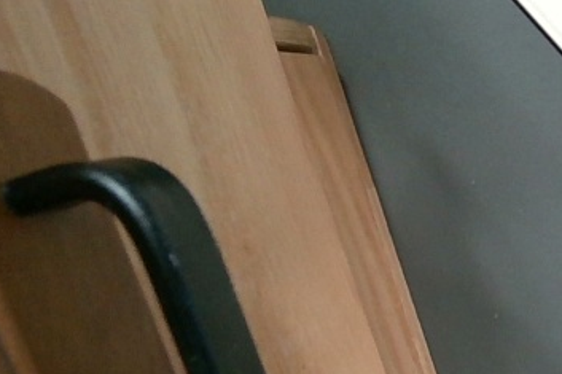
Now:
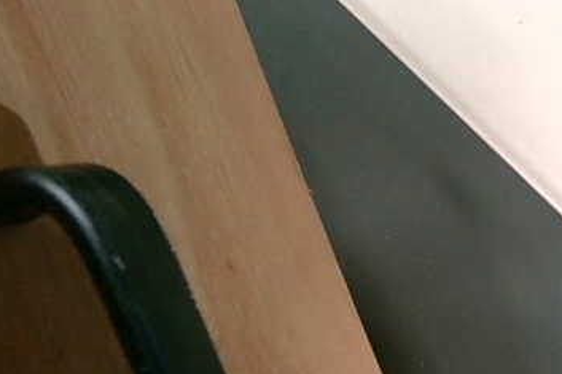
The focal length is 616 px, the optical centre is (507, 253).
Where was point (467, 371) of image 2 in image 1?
[544, 324]
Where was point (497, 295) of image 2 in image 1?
out of view
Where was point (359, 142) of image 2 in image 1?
[454, 78]
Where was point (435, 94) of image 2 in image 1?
[545, 34]
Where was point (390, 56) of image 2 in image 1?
out of view
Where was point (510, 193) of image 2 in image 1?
out of view
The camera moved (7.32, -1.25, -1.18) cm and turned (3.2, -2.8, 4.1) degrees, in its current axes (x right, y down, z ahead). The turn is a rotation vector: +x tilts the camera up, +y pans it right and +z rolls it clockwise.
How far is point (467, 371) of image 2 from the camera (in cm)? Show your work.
In image 1: (544, 324)
Lens distortion: small
Corrected for the turn = (544, 324) rotated by (-3.2, 2.8, -4.1) degrees = (581, 356)
Shift in x = 581 - 467 = 114 px
Pixels from centre = 581 - 507 = 74 px
Depth = (focal length * move right - pixels from centre * move ahead) / shift = (616 * 7.32 - 74 * (-1.18)) / 114 = (4509.12 - (-87.32)) / 114 = 4596.44 / 114 = 40.3 cm
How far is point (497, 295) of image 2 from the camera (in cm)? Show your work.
In image 1: out of view, so can't triangulate
Depth by eye ~ 38.3 cm
